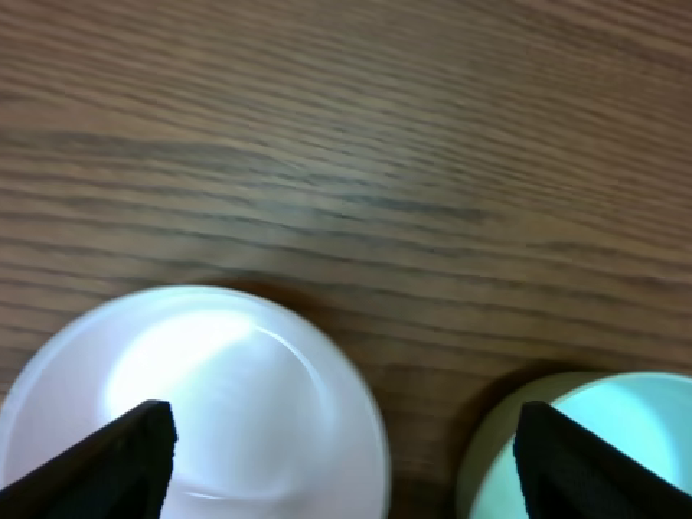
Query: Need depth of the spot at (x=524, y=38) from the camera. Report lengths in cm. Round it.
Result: Roughly 20 centimetres
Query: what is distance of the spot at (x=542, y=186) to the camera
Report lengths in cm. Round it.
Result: Roughly 20 centimetres
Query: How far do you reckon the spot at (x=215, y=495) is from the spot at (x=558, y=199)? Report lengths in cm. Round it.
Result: Roughly 19 centimetres
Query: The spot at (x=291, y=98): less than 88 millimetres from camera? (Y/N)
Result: N
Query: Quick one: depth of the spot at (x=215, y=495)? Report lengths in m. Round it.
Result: Roughly 0.18 metres
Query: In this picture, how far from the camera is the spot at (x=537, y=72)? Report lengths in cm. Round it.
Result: Roughly 20 centimetres
